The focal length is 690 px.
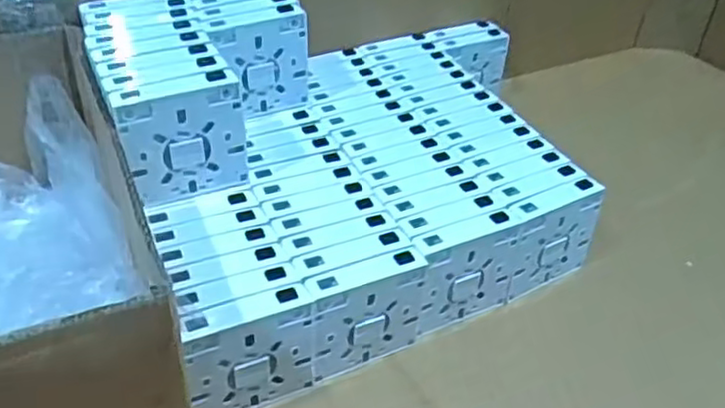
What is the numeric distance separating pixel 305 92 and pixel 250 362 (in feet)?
0.90

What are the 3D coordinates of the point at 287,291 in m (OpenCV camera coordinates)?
(-0.048, 0.056, 0.441)

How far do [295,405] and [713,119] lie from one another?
1.991 ft

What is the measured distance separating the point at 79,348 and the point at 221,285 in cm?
12.0

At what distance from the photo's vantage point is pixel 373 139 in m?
0.59

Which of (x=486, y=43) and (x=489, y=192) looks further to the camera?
(x=486, y=43)

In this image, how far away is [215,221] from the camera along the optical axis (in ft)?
1.62

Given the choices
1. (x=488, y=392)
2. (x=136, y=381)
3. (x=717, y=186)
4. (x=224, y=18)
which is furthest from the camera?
(x=717, y=186)

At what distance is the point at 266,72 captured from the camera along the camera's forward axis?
58.1 cm

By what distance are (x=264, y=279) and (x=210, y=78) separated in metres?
0.14

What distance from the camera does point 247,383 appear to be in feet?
1.49

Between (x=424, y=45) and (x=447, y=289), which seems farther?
(x=424, y=45)

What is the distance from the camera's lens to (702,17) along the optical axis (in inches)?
35.34

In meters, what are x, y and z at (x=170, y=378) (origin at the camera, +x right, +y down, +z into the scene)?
(-0.105, 0.096, 0.378)

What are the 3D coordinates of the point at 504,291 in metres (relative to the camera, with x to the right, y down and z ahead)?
(0.114, 0.070, 0.552)

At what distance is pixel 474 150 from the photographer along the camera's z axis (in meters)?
0.58

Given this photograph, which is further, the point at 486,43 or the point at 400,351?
the point at 486,43

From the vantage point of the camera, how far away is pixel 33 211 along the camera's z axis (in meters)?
0.59

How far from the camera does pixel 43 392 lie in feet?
1.11

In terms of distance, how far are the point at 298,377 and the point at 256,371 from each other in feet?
0.12

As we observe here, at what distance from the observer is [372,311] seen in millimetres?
473

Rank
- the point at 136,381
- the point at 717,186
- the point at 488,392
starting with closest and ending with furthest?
the point at 136,381 → the point at 488,392 → the point at 717,186
